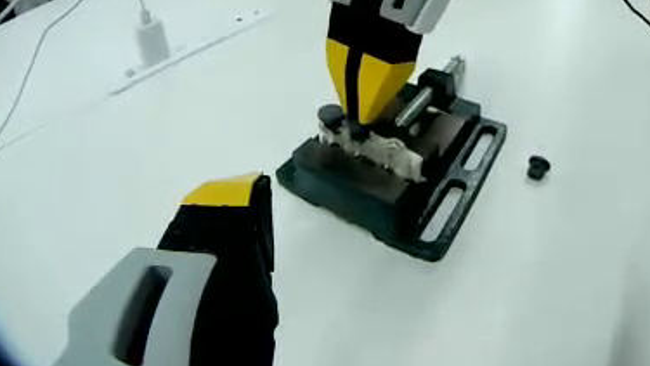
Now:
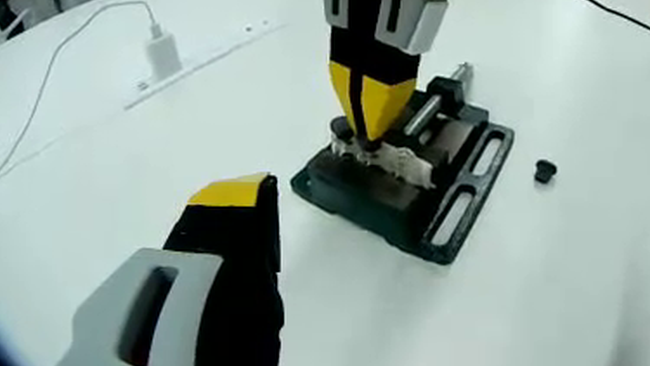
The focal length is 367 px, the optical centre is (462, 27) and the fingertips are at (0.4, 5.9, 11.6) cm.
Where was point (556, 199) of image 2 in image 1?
[550, 196]
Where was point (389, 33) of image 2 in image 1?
[395, 10]
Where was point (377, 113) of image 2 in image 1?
[372, 95]
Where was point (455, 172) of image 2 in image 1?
[445, 166]
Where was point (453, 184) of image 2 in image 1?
[443, 179]
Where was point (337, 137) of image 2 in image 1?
[325, 126]
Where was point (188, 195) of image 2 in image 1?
[181, 195]
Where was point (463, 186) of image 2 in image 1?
[454, 181]
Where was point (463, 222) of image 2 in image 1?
[453, 218]
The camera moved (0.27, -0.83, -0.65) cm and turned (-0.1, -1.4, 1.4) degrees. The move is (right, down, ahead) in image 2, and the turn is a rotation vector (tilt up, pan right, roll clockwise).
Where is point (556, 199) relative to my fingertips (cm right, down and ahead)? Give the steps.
In image 1: (550, 196)
Lens distortion: too large to triangulate
Depth ≈ 26.8 cm
Right of the camera ≈ 7.7 cm
Down from the camera ≈ 14.0 cm
From the fingertips = (right, down, depth) - fingertips = (7.7, 14.0, 26.8) - (0.4, 5.9, 11.6) = (7.3, 8.1, 15.2) cm
Between the fingers? no
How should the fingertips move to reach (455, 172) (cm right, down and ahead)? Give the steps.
In image 1: (445, 166)
Lens distortion: small
With the camera's turn undone = (445, 166) rotated by (0.1, 1.4, -1.4) degrees = (457, 165)
Parallax in y = 165 - 172 = -7 px, too small to triangulate
Depth ≈ 26.8 cm
Right of the camera ≈ -0.5 cm
Down from the camera ≈ 11.2 cm
From the fingertips = (right, down, depth) - fingertips = (-0.5, 11.2, 26.8) - (0.4, 5.9, 11.6) = (-0.9, 5.3, 15.2) cm
Between the fingers? no
